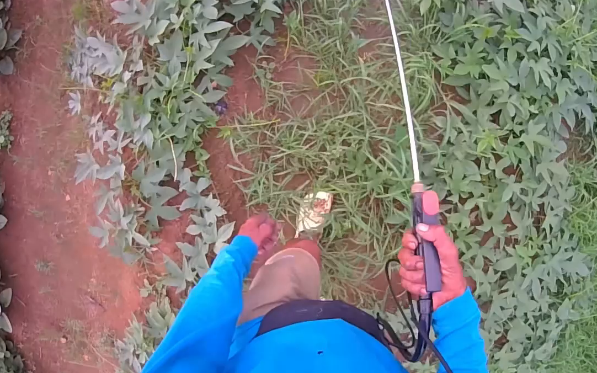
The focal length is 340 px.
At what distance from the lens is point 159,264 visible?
3.979 ft

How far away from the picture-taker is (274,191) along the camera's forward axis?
1.198 m

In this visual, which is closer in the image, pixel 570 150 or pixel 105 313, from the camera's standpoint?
pixel 570 150

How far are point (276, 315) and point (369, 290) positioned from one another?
0.706 metres

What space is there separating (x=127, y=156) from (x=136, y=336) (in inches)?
28.16

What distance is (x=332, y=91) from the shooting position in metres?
1.168

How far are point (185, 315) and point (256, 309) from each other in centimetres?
18.5

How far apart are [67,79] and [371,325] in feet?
5.375

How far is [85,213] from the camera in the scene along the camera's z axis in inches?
54.15

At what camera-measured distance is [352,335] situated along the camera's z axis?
44.9 centimetres

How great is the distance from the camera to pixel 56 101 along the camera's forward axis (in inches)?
51.50

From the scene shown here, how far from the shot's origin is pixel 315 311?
54.2cm

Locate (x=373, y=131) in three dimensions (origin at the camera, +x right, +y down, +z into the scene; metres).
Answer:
(0.259, -0.195, 1.155)

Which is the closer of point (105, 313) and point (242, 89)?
point (242, 89)

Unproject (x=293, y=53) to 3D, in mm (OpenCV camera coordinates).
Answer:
(-26, -519, 1247)

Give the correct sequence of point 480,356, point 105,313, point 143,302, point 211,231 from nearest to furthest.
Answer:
1. point 480,356
2. point 211,231
3. point 143,302
4. point 105,313

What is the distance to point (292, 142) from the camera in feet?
3.934

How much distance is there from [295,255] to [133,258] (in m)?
0.794

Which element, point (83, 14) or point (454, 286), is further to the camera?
point (83, 14)

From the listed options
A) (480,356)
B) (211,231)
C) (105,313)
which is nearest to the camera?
(480,356)

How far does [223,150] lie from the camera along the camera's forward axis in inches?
48.45

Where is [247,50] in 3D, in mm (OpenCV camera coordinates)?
(-185, -485, 1132)

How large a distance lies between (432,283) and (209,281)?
0.341 metres
